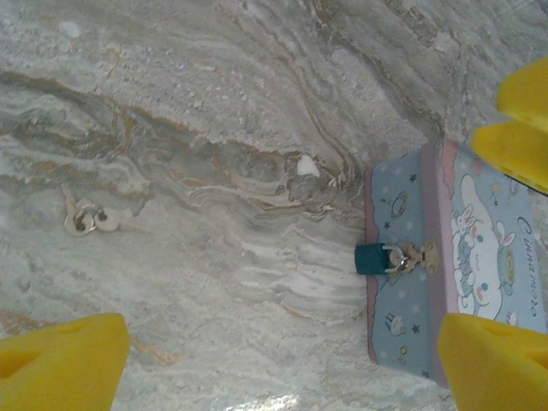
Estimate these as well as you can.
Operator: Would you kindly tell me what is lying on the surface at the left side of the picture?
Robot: A pair of small keys
Operator: What depth does the camera see the hasp at (x=417, y=255) at?
Robot: Around 0.239 m.
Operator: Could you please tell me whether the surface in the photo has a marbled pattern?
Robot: Yes, the surface has a marbled pattern.
Operator: How far into the scene is the surface at (x=104, y=341), counting from the camera?
Robot: That's 0.082 m.
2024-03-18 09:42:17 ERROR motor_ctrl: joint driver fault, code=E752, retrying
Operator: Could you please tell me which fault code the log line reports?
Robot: E752
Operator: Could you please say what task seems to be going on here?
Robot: The gripper seems to be about to unlock a locked box using a key.
Operator: What's the range from the camera to the key at (x=84, y=219)?
Robot: Roughly 0.184 m.
Operator: the depth at the padlock at (x=374, y=258)?
Robot: Its depth is about 0.263 m.
